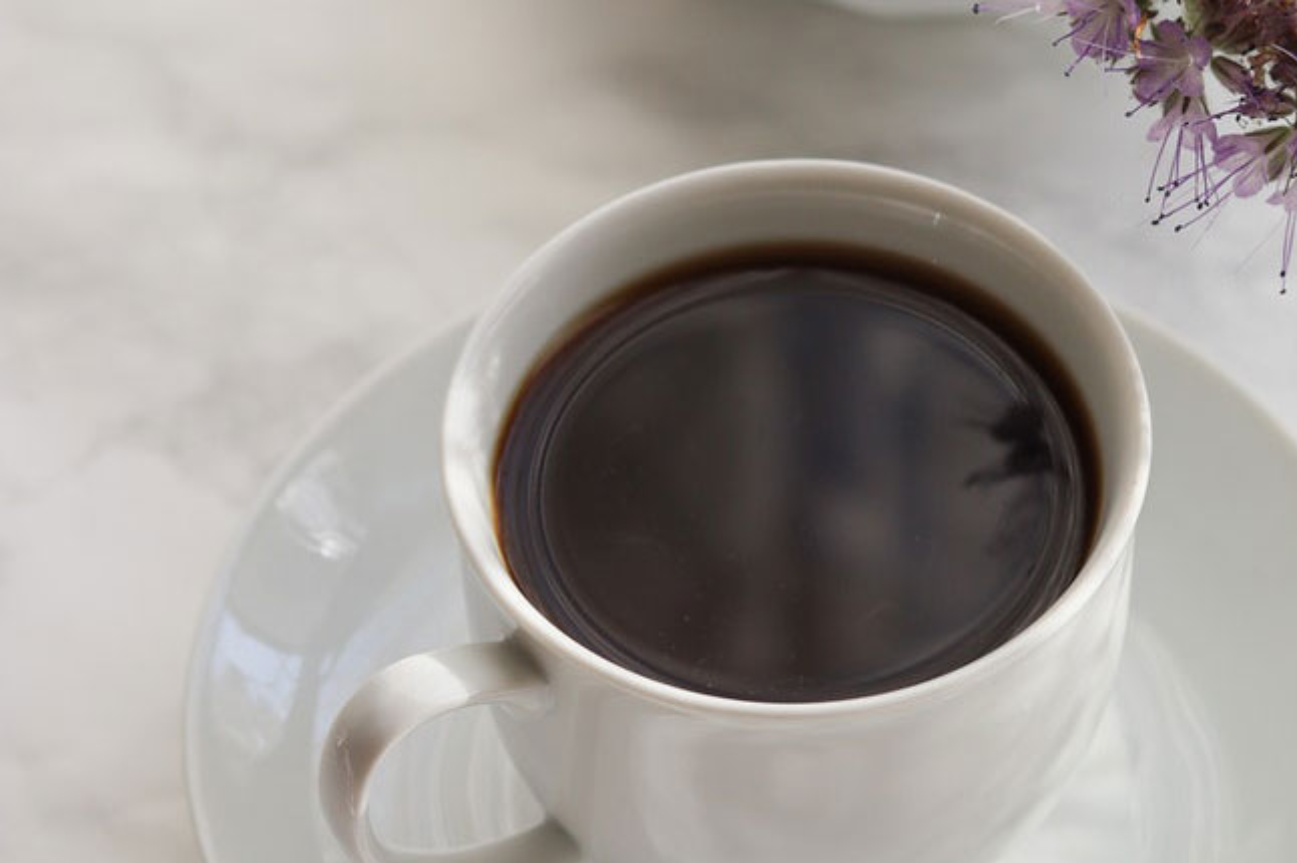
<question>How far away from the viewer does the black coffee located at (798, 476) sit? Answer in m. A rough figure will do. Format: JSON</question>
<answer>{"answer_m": 0.37}</answer>
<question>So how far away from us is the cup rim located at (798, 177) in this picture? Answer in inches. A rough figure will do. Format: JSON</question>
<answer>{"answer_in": 15}</answer>
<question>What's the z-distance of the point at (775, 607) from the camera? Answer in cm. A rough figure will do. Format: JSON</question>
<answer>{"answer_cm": 36}</answer>
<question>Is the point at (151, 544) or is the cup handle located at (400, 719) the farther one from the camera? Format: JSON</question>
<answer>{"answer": "point at (151, 544)"}</answer>
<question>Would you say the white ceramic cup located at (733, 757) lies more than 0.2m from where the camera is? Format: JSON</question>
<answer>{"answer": true}</answer>
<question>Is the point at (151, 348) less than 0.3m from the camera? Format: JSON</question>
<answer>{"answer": false}</answer>
